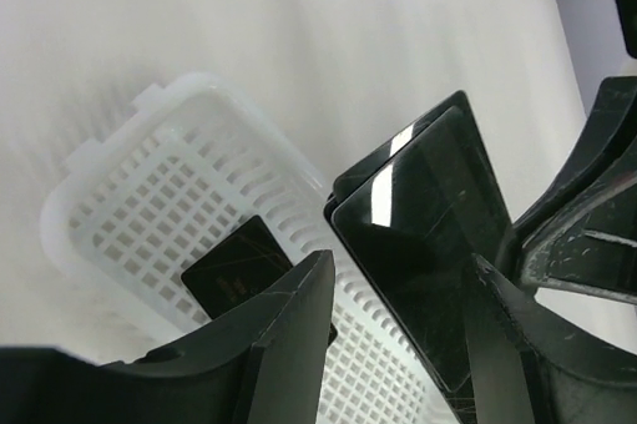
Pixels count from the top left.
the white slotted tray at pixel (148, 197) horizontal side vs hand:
left
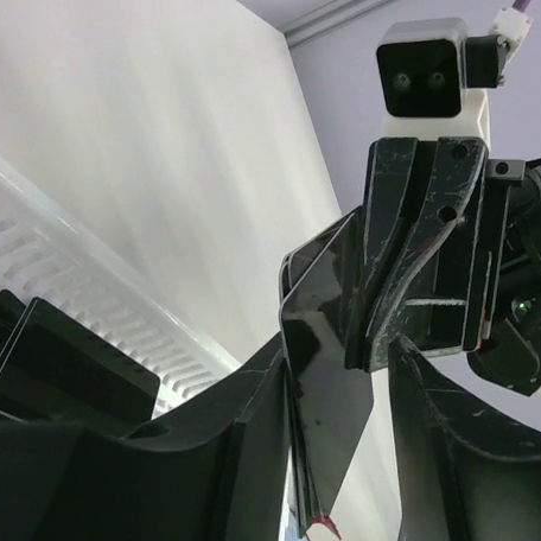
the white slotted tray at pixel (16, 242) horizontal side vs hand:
left
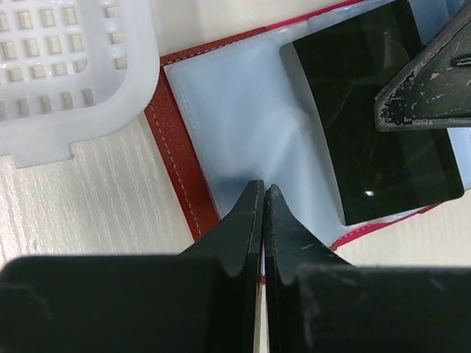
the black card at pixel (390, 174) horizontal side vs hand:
right
